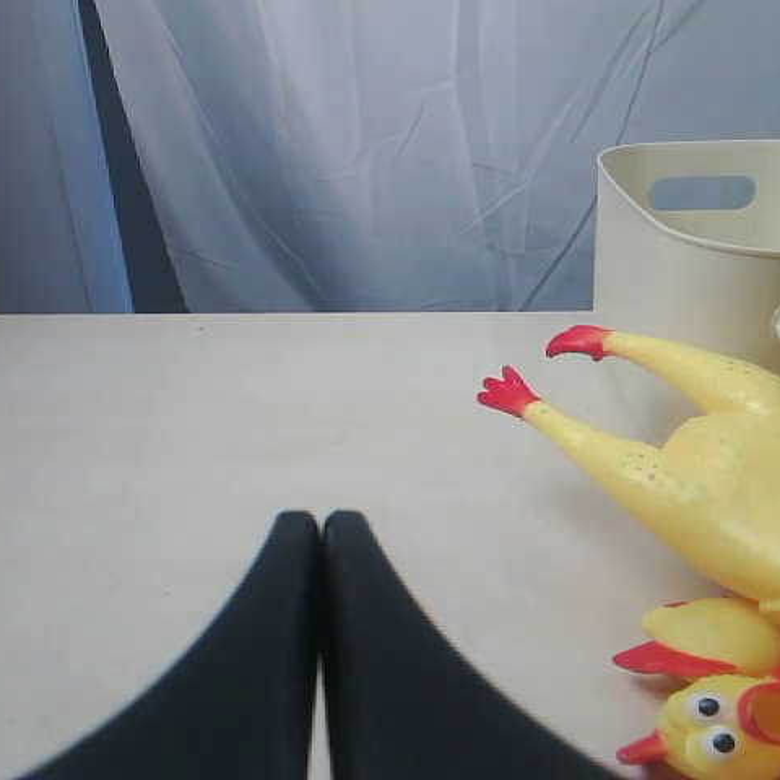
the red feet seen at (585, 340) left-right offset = 14 cm right
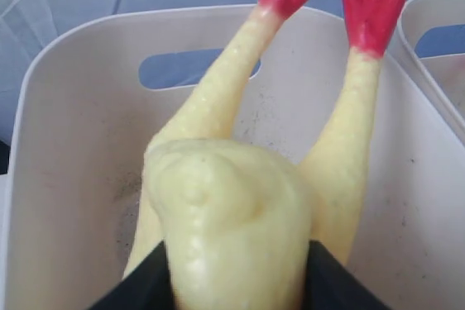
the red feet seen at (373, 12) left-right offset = 6 cm right
